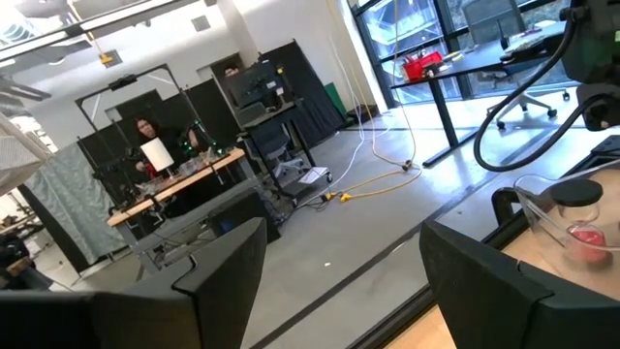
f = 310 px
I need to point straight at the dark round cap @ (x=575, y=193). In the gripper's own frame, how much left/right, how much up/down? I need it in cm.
right: 28.6; down: 8.1
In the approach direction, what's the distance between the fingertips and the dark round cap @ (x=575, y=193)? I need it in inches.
9.0
